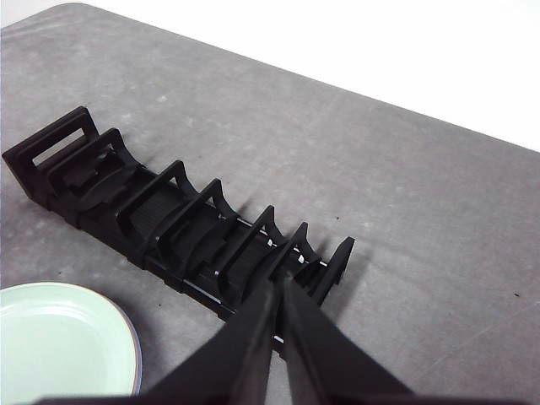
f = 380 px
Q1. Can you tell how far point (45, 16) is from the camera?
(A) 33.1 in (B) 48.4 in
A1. A

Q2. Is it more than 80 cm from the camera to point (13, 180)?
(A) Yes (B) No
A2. B

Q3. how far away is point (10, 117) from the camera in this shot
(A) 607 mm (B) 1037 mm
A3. A

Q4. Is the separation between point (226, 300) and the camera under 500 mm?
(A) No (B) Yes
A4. B

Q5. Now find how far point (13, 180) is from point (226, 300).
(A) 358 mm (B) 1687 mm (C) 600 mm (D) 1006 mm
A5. A

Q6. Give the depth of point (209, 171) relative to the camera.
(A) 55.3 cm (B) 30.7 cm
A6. A

